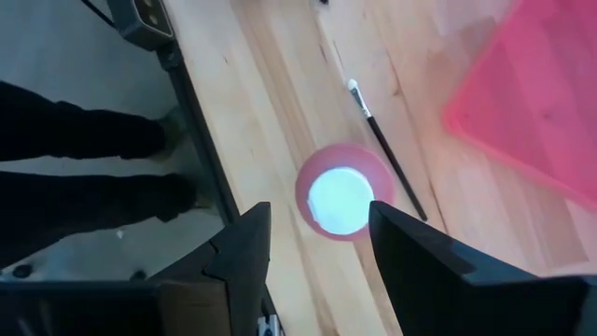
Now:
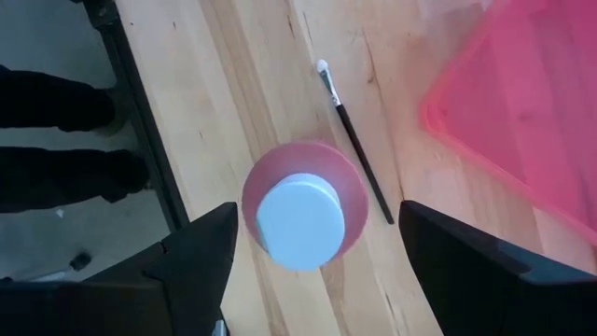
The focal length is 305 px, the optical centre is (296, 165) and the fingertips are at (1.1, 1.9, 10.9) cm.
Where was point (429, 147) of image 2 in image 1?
[455, 148]
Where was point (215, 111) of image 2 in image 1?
[262, 129]
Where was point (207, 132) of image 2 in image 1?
[257, 148]
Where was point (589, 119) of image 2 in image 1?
out of view
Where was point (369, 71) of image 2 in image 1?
[395, 85]
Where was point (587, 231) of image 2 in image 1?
out of view
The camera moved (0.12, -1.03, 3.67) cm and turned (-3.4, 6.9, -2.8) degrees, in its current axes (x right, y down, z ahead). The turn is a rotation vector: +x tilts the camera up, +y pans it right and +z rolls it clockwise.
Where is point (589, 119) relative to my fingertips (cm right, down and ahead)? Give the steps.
Match in image 1: out of view, so can't triangulate
Estimated depth ≈ 22.6 cm
Right of the camera ≈ 21.9 cm
Down from the camera ≈ -3.5 cm
From the fingertips = (right, down, depth) − fingertips = (21.9, -3.5, 22.6) − (1.1, 1.9, 10.9) = (20.8, -5.4, 11.7) cm
Would the fingertips close on that exact spot? no
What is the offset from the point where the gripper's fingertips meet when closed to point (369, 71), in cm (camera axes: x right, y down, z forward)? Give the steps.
Match in image 1: (395, 85)
Lens distortion: small
Corrected for the turn = (395, 85) rotated by (3.4, -6.9, 2.8) degrees = (361, 72)
Shift in x = 361 − 369 = -8 px, too small to triangulate
Estimated depth ≈ 23.8 cm
Right of the camera = (x − centre x) × depth ÷ focal length = (369 − 296) × 23.8 ÷ 305 = 5.7 cm
Down from the camera = (y − centre y) × depth ÷ focal length = (71 − 165) × 23.8 ÷ 305 = -7.3 cm
From the fingertips = (right, down, depth) − fingertips = (5.7, -7.3, 23.8) − (1.1, 1.9, 10.9) = (4.6, -9.2, 12.9) cm
Would the fingertips close on that exact spot? no
